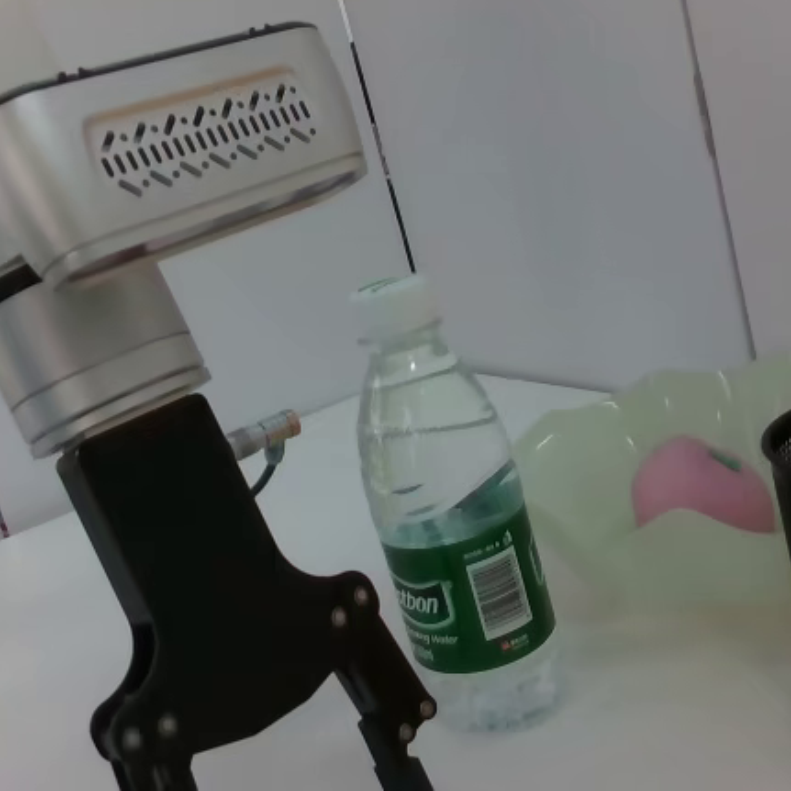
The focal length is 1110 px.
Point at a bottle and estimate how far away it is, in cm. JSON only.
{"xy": [452, 553], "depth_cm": 41.9}
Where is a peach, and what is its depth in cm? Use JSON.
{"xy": [700, 481], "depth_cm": 51.5}
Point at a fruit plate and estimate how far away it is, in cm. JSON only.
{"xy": [610, 445], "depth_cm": 60.9}
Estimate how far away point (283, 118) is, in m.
0.284
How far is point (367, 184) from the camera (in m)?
1.024
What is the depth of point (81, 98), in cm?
26.1
